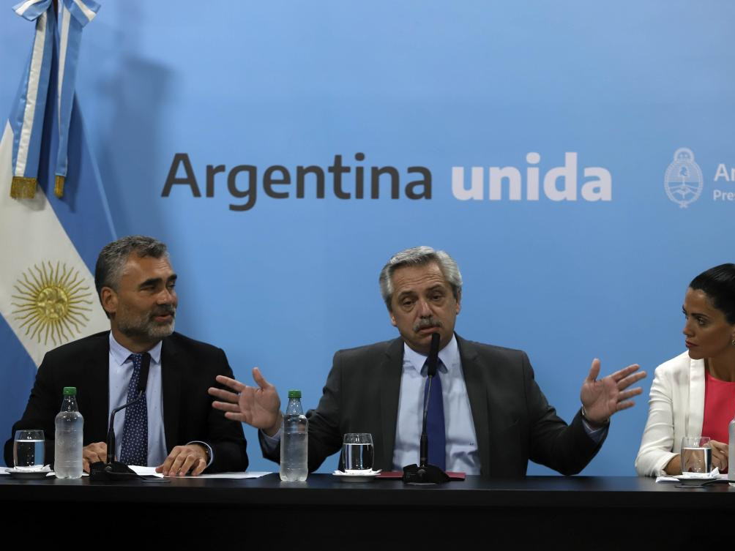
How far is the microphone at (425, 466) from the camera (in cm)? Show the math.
Edges: (433, 333), (433, 483)
Real span across the view ≈ 39.3 cm
Span in the image = 483 − 333 = 150 px
Focal length ≈ 1920 px
Distance from the camera = focal length × real span / span in the image = 1920 × 39.3 / 150 = 503.0 cm
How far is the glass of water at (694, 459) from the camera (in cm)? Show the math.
Edges: (696, 437), (696, 475)
Real span across the view ≈ 10.5 cm
Span in the image = 475 − 437 = 38 px
Distance from the camera = focal length × real span / span in the image = 1920 × 10.5 / 38 = 530.5 cm
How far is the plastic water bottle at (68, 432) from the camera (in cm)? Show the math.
Edges: (69, 386), (69, 479)
Real span across the view ≈ 26.1 cm
Span in the image = 479 − 386 = 93 px
Distance from the camera = focal length × real span / span in the image = 1920 × 26.1 / 93 = 538.8 cm
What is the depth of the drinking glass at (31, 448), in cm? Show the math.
Edges: (29, 429), (29, 472)
Real span across the view ≈ 12.1 cm
Span in the image = 472 − 429 = 43 px
Distance from the camera = focal length × real span / span in the image = 1920 × 12.1 / 43 = 540.3 cm
